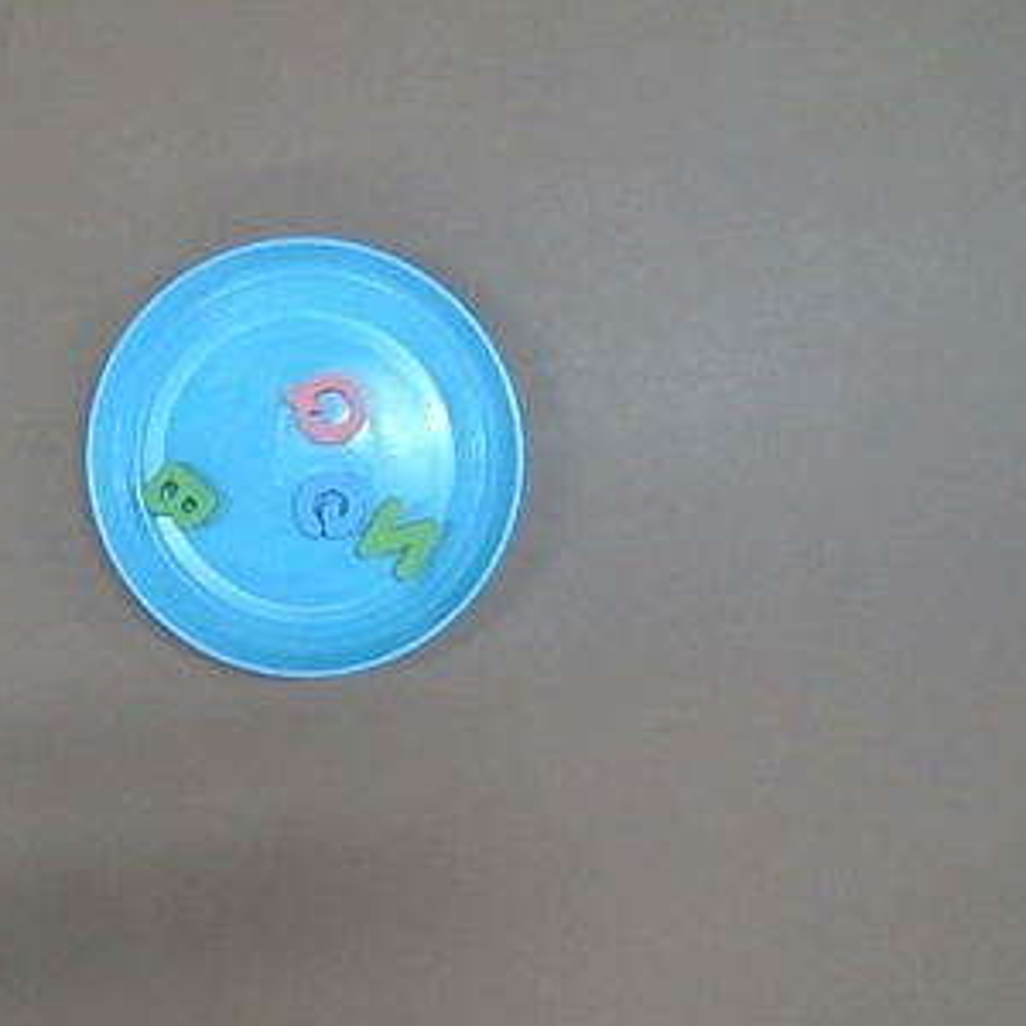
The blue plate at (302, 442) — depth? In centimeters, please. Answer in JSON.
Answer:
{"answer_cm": 61.7}
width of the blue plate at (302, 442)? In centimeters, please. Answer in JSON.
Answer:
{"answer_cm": 19.6}
